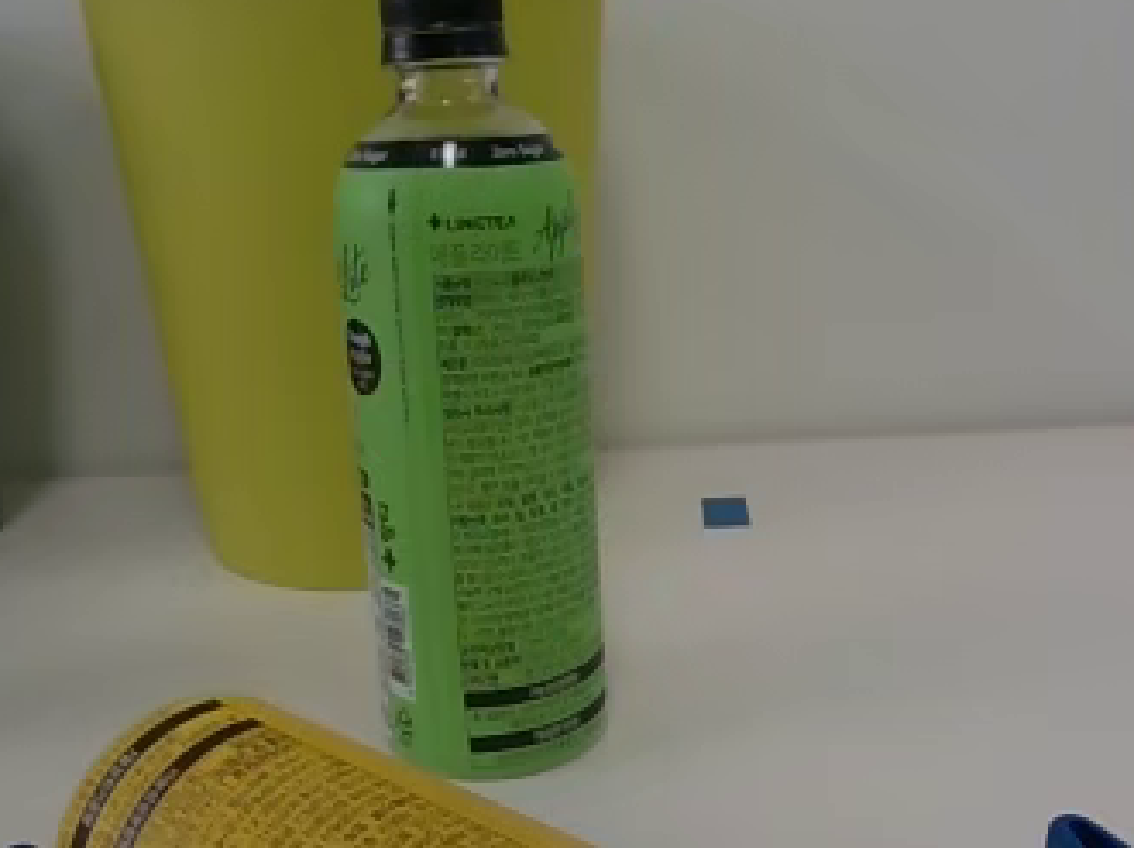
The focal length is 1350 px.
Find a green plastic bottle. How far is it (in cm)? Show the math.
Pixel: (458, 245)
Opposite edges: (351, 380), (584, 367)
Size in pixels = √((584 − 351)² + (380 − 367)²) = 233 px
Actual size ≈ 5.9 cm
Depth = focal length × actual size ÷ size in pixels = 1350 × 5.9 ÷ 233 = 34.2 cm
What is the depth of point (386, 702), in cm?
37.4
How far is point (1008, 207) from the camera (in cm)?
63.5
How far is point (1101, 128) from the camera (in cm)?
62.3
